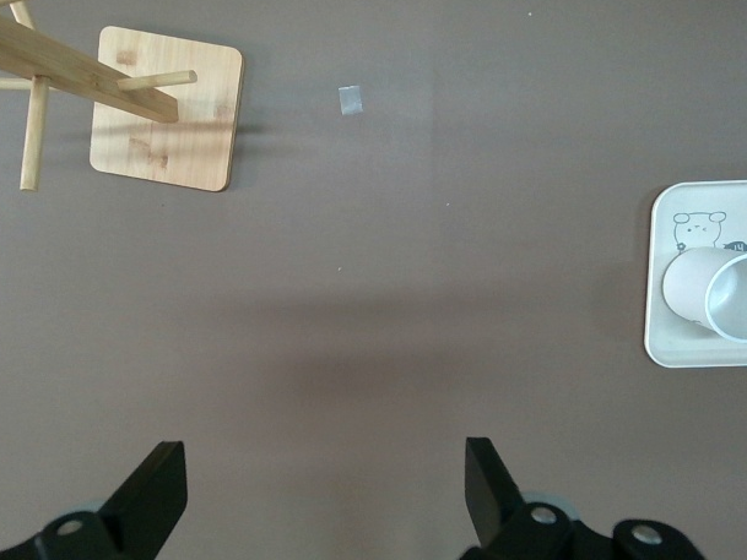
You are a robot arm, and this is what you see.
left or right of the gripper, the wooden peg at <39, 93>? left
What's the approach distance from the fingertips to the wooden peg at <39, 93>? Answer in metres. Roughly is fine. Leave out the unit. 0.17
